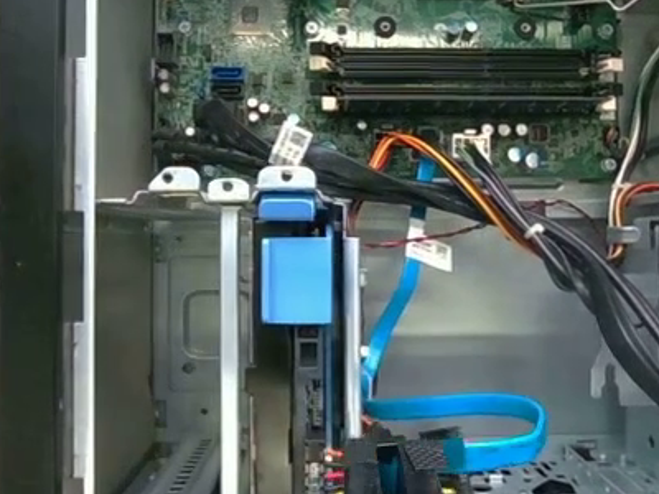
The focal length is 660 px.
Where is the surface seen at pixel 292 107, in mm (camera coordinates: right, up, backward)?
(-19, 73, -339)

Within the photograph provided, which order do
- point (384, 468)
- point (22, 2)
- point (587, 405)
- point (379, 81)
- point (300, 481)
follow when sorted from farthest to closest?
point (587, 405) → point (379, 81) → point (300, 481) → point (22, 2) → point (384, 468)

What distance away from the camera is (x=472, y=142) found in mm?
314

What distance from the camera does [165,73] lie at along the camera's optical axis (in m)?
0.332

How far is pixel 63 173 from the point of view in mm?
185

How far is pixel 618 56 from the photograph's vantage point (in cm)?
32.8

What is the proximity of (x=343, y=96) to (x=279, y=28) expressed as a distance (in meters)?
0.058

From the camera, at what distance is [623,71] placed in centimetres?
34.7

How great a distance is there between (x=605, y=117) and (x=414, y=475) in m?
0.264

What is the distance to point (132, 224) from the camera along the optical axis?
1.029 feet

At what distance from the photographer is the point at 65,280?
18.6 centimetres

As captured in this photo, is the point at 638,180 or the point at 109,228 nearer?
the point at 109,228

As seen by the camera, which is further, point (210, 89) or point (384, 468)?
point (210, 89)

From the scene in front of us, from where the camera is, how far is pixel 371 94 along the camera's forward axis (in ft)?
1.081

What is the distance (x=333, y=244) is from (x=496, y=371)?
0.623ft

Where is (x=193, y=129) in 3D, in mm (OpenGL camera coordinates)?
(-69, 60, -331)

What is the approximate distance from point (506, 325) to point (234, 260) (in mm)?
206

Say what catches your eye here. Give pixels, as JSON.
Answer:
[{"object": "blue flat cable", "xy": [458, 409]}]
